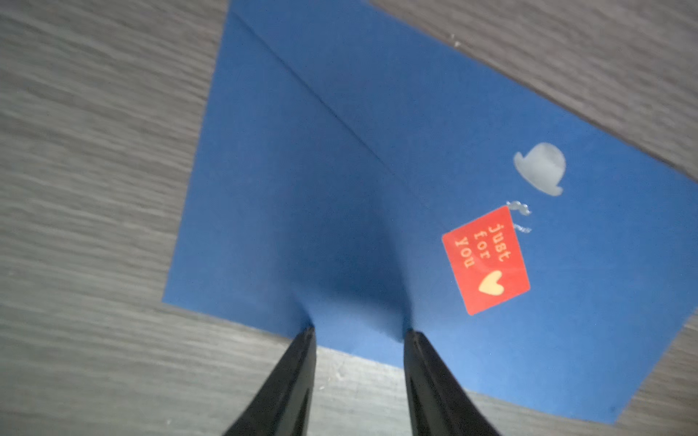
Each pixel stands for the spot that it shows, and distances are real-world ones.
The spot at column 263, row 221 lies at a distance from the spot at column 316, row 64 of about 0.050 m.
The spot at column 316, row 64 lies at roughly 0.074 m from the camera.
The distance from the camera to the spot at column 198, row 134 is 0.076 m.
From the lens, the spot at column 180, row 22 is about 0.069 m away.
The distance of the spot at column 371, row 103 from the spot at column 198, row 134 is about 0.055 m.
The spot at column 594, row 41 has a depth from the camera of 0.080 m.
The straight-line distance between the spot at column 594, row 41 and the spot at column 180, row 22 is 0.129 m.
